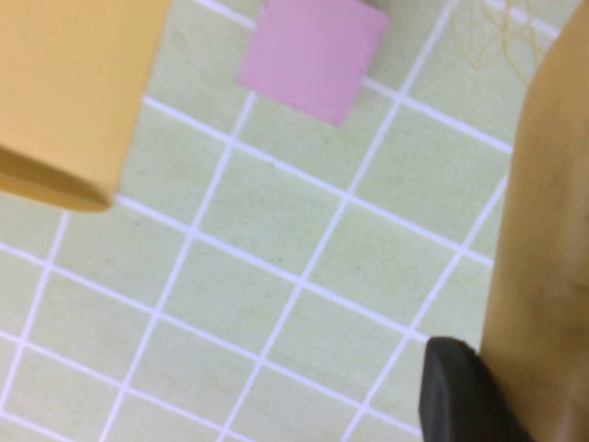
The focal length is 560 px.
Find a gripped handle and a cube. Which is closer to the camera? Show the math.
Gripped handle: pixel (542, 259), depth ≈ 8.7 cm
Cube: pixel (313, 46), depth ≈ 16.1 cm
Compare the depths: 8.7 < 16.1
Answer: gripped handle
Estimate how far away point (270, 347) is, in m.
0.237
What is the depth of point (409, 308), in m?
0.226
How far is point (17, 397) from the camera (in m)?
0.257
